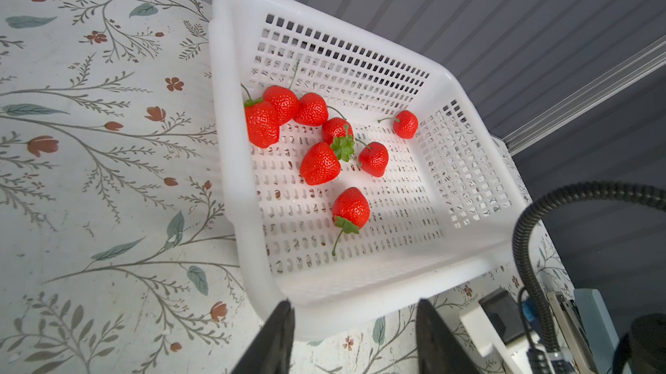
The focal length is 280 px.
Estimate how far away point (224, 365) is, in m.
0.191
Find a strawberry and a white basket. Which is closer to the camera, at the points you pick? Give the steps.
Strawberry: pixel (351, 205), depth ≈ 27.1 cm
White basket: pixel (447, 204), depth ≈ 40.3 cm
Depths: 27.1 < 40.3
Closer to the camera: strawberry
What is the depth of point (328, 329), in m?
0.143
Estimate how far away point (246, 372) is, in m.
0.064
